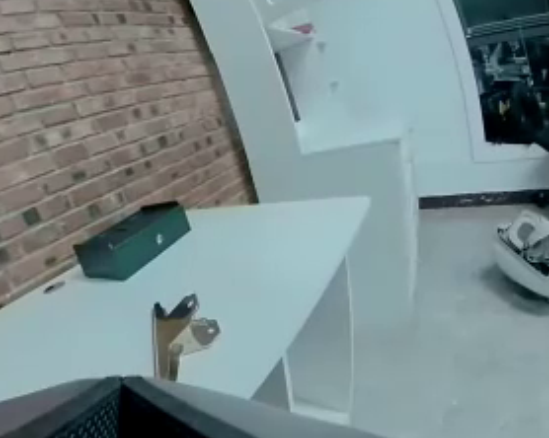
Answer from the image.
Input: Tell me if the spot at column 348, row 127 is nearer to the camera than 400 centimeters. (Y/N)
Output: Y
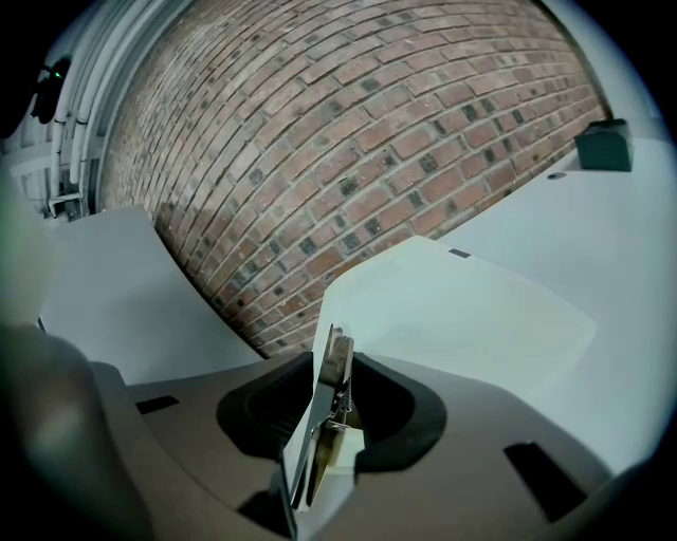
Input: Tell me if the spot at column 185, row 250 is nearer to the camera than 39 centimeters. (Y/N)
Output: N
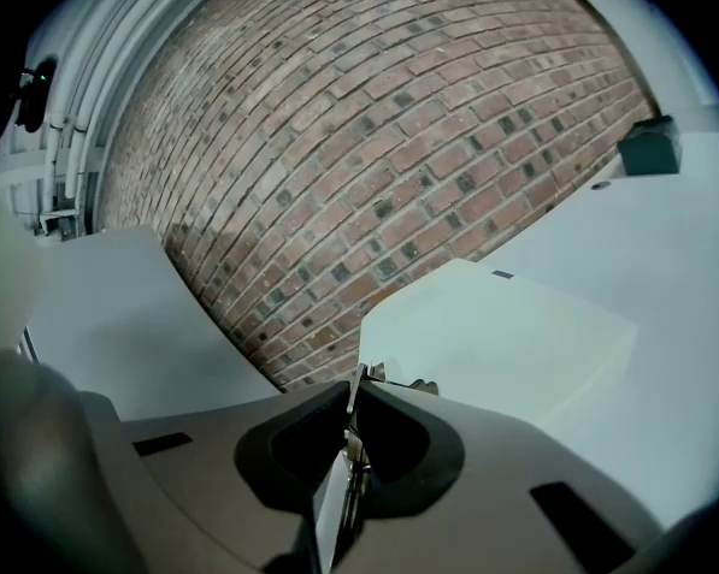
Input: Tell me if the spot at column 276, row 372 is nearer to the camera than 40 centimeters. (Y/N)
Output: N
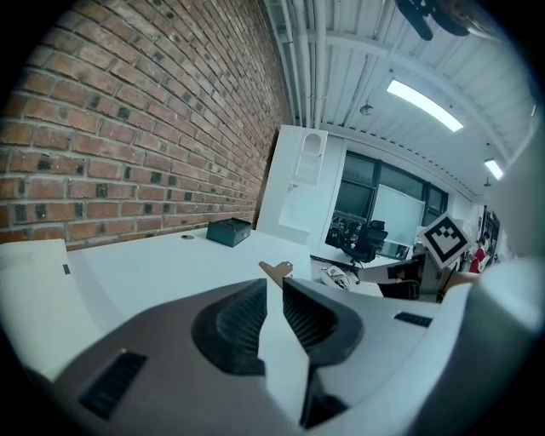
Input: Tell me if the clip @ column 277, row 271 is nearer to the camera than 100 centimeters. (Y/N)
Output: Y
